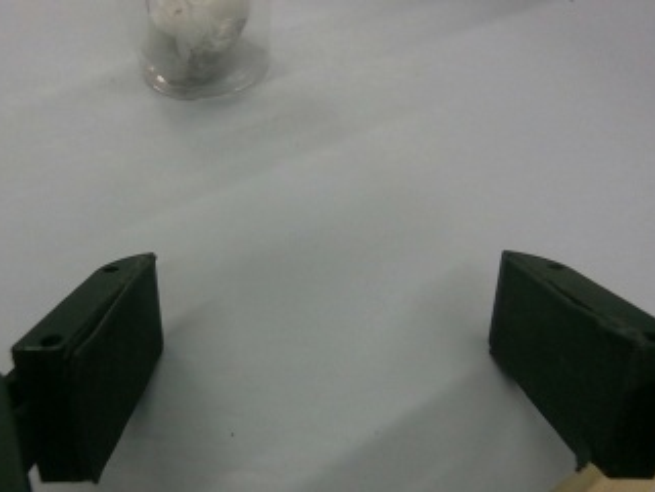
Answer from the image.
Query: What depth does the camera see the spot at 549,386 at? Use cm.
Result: 7.9 cm
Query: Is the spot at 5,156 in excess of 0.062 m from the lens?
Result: yes
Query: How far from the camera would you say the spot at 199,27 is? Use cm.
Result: 13.8 cm
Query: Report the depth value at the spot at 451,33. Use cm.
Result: 19.8 cm
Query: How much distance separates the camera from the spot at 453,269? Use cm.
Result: 12.2 cm
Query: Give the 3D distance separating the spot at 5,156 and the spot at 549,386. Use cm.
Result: 16.2 cm
